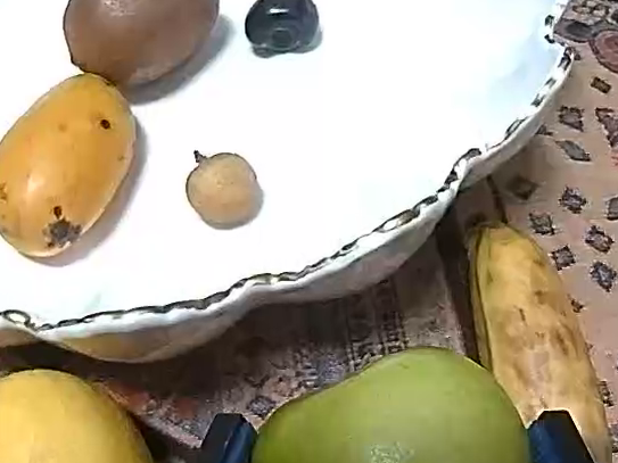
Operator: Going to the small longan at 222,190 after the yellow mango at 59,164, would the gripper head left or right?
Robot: Right
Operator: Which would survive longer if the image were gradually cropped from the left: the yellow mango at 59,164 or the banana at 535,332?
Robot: The banana
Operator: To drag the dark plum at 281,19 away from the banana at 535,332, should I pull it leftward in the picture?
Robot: Yes
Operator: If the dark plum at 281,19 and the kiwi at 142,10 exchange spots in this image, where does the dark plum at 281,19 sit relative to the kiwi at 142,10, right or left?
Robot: Left
